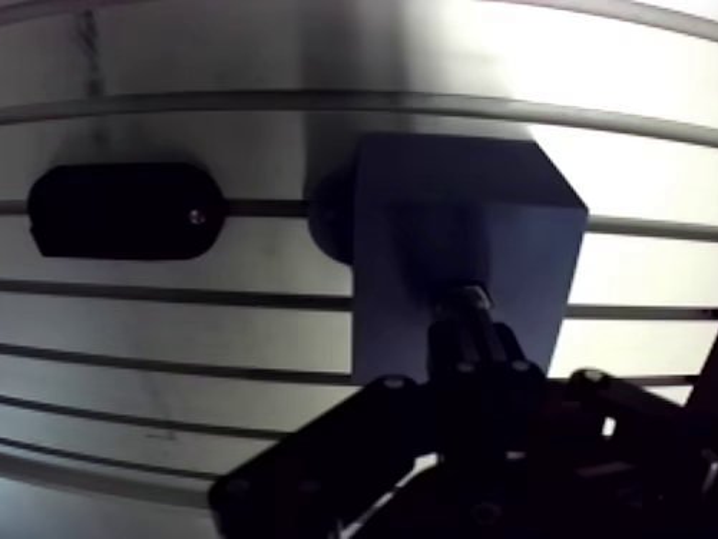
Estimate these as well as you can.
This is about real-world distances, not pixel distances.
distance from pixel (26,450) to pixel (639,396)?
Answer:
42.1 cm.
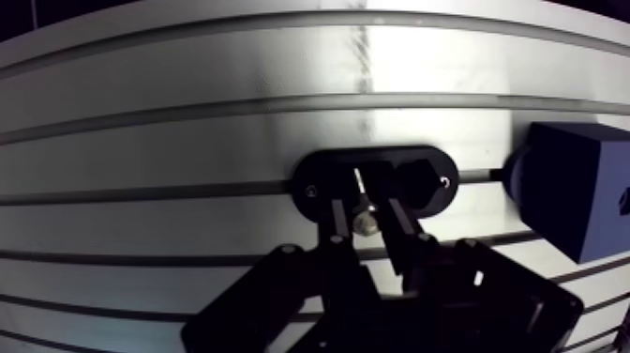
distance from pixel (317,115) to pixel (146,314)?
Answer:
20.0 cm.
